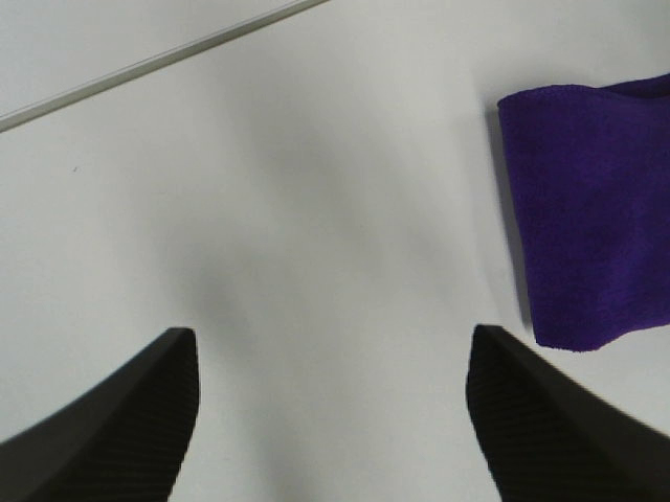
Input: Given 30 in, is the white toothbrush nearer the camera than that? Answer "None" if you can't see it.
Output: None
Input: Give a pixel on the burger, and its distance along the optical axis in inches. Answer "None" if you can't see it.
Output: None
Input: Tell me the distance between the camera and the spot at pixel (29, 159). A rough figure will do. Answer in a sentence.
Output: It's 10 in away.
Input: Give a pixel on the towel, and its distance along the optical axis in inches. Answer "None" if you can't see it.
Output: (585, 209), 10 in
